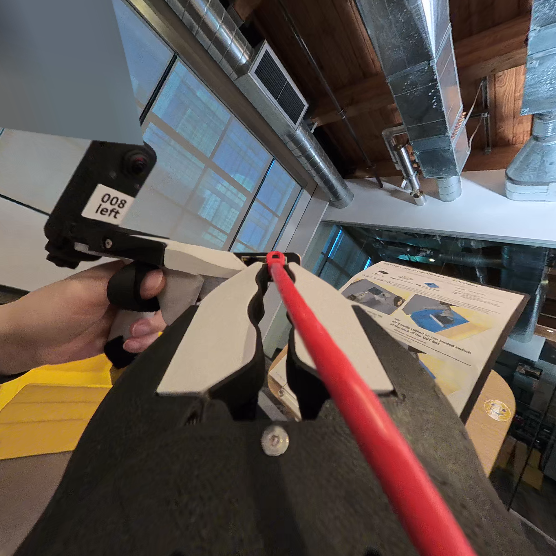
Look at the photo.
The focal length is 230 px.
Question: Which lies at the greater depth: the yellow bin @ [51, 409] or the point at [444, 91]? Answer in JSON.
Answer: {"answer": "point at [444, 91]"}

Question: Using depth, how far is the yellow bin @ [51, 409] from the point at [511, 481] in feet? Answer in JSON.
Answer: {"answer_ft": 14.7}

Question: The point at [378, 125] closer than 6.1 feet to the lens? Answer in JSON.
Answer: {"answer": false}

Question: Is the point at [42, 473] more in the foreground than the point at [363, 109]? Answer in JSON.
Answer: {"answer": true}

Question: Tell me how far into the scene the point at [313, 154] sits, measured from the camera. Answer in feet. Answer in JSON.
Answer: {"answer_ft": 9.4}

